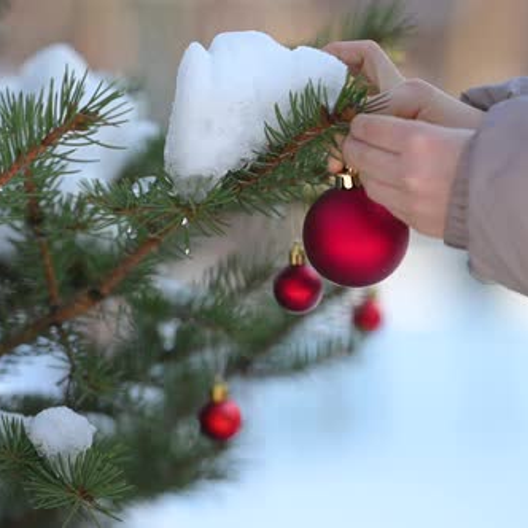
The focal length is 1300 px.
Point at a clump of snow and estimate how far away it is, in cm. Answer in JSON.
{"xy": [236, 102], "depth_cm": 76.7}
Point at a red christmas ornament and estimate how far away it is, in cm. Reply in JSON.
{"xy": [353, 237], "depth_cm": 78.5}
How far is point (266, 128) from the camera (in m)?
0.755
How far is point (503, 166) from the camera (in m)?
0.707
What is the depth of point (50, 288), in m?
0.952
